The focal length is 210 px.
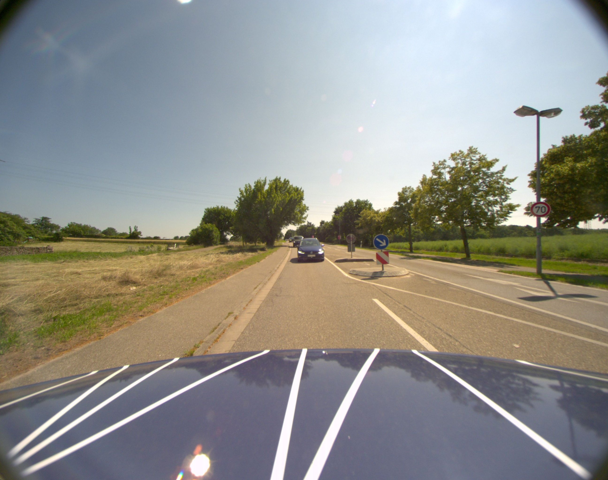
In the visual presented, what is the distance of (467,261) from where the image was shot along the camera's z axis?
16.9 m

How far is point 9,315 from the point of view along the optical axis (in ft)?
13.8

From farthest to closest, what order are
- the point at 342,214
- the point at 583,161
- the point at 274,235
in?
the point at 342,214, the point at 274,235, the point at 583,161

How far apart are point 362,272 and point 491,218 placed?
556 inches

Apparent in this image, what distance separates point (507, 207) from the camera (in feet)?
51.0

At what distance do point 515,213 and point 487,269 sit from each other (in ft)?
22.6

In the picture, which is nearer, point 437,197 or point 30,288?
point 30,288

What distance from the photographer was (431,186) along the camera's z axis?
17362 millimetres

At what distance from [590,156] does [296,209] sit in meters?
35.9

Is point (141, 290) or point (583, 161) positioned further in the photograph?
point (583, 161)

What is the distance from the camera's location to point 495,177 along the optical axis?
15866mm

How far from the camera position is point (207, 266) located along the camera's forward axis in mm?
12363

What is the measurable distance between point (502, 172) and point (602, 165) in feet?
24.9

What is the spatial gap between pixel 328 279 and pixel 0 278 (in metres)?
16.3

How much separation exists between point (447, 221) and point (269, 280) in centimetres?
1395

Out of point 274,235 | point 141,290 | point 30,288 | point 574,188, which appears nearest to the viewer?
point 141,290

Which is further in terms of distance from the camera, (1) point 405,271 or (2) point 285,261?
(2) point 285,261

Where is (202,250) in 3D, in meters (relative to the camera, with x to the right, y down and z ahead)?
(-22.32, 1.86, 46.56)

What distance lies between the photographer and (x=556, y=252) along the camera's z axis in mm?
17178

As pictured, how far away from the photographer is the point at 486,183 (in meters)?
15.8

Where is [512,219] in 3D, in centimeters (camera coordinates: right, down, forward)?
(1521, -171, 1566)

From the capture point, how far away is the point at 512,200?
49.9 ft

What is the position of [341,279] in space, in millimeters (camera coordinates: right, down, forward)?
(1468, 1493, 8548)
